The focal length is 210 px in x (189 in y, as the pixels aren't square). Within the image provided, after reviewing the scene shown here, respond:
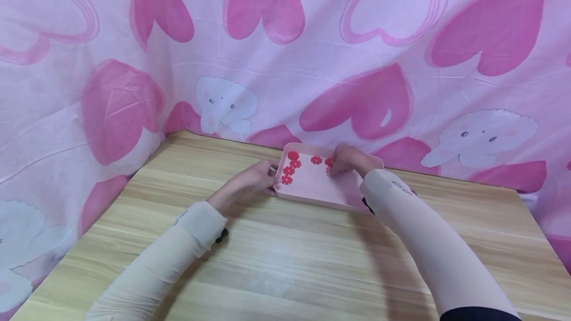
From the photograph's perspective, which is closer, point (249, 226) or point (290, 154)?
point (249, 226)

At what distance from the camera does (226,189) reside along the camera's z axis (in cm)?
36.4

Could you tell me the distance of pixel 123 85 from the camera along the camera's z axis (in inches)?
15.52

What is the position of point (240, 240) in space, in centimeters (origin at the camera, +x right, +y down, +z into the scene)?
(-9.3, 18.8, 43.5)

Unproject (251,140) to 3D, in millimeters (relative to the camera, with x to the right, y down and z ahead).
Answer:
(-98, -62, 608)

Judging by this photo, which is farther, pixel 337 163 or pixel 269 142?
pixel 269 142

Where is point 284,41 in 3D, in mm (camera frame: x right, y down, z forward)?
(-1, -247, 389)

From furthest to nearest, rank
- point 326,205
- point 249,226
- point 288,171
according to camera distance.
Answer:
point 288,171, point 326,205, point 249,226

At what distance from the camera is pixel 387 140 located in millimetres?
536

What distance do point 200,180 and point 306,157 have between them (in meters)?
0.295

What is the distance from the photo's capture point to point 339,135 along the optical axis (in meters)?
0.552

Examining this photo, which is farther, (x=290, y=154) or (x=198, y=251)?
(x=290, y=154)

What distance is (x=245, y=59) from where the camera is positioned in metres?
0.436

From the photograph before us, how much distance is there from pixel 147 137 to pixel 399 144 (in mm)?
632

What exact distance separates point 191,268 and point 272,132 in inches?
15.13

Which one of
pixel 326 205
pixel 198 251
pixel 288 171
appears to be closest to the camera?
pixel 198 251

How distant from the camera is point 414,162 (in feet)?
1.861

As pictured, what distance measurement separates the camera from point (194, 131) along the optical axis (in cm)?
62.4

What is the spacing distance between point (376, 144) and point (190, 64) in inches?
19.88

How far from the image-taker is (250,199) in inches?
19.57

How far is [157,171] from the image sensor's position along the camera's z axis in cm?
53.5

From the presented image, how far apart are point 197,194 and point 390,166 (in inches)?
20.89

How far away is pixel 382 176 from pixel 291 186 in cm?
22.9
